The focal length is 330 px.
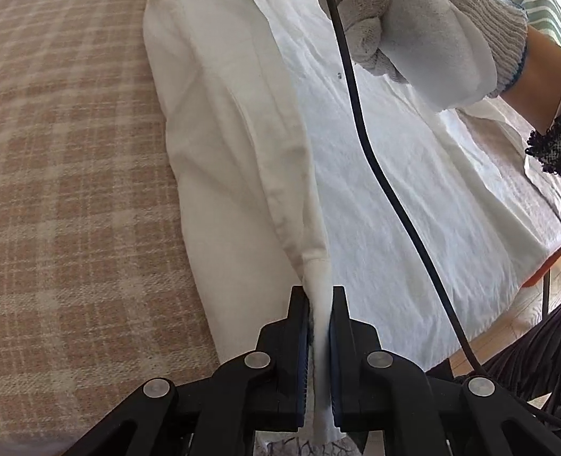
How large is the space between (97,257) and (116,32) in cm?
24.8

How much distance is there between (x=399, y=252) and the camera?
21.4 centimetres

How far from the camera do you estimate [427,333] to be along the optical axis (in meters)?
0.191

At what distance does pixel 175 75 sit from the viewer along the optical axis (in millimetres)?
197

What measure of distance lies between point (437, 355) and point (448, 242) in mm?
93

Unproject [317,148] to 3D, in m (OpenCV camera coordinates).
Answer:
(0.027, -0.060, 0.240)

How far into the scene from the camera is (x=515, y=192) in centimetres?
34.0

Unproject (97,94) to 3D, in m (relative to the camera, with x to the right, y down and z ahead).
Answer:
(-0.144, -0.098, 0.209)

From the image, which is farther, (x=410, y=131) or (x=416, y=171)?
(x=410, y=131)

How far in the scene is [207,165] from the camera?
6.81 inches

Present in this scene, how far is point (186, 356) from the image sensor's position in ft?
0.467

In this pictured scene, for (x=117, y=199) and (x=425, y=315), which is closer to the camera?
(x=117, y=199)

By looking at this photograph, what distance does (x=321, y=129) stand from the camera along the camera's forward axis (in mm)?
255

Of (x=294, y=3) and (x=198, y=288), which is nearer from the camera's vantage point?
(x=198, y=288)

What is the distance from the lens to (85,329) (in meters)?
0.133

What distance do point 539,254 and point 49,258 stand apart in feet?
1.319

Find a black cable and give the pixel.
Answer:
(372, 157)

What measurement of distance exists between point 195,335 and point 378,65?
6.83 inches
